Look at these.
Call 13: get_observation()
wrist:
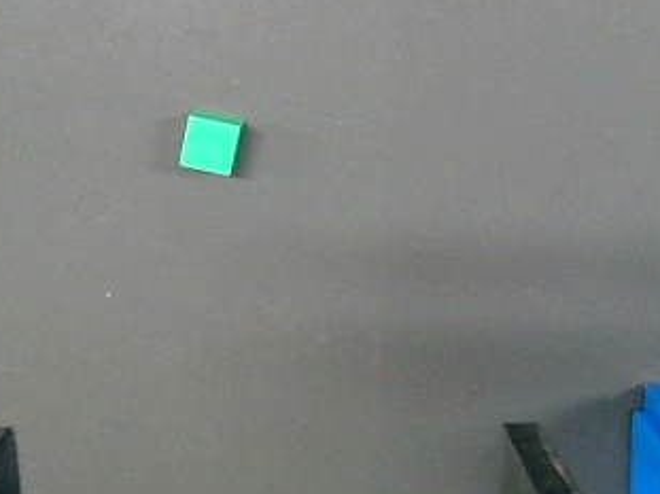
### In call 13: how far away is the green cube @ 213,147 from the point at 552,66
246 millimetres

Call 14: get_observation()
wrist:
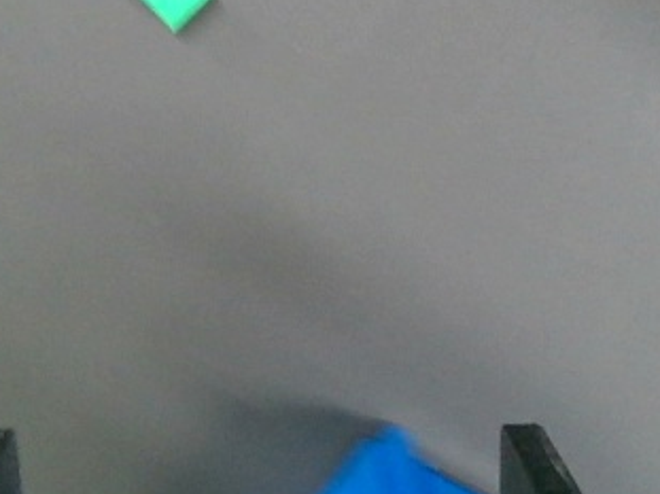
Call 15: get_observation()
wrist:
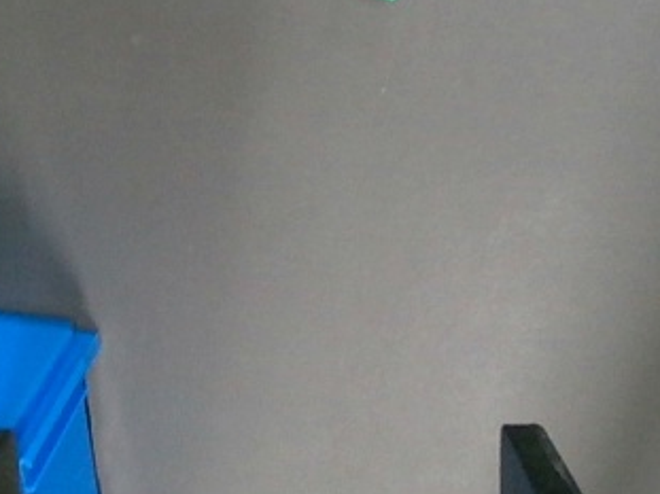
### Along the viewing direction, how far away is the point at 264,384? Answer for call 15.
660 millimetres

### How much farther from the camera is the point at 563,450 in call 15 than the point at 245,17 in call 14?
107 millimetres

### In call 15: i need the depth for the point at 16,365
605 millimetres

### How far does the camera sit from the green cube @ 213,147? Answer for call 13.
557 millimetres

